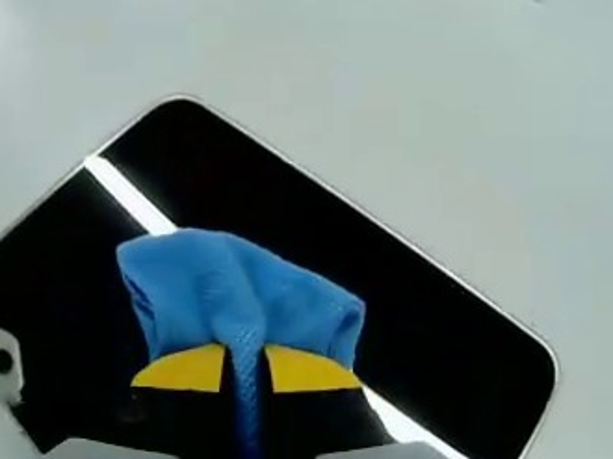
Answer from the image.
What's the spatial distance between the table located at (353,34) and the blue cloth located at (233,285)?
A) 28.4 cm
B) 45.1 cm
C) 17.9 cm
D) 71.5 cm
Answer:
C
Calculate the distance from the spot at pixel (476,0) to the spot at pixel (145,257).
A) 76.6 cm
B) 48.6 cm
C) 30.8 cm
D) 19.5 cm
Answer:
C
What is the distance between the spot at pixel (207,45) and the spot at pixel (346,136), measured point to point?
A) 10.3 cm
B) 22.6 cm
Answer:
A
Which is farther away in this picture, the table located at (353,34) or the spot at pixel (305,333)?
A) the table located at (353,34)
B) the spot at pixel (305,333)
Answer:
A
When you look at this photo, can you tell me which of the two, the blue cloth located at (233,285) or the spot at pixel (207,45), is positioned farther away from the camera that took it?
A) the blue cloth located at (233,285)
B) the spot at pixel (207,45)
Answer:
B
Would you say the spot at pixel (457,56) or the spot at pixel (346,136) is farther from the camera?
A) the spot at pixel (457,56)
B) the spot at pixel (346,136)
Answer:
A
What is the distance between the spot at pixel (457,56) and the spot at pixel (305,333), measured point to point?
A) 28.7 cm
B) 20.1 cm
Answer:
B
